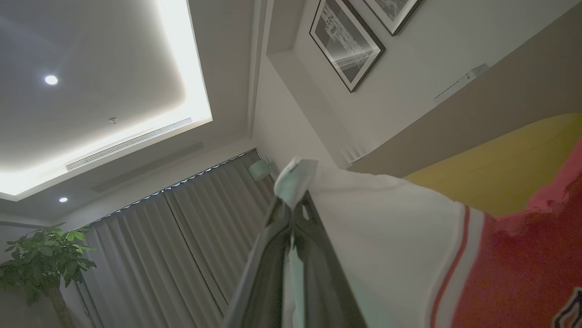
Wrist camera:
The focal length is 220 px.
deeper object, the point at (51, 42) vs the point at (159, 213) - The point at (159, 213)
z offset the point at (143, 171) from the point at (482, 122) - 2.20 m
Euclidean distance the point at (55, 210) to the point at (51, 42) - 2.30 m
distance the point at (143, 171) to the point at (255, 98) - 1.84 m
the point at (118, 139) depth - 2.43 m
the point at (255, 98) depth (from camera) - 2.63 m
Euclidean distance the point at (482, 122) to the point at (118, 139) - 3.10 m
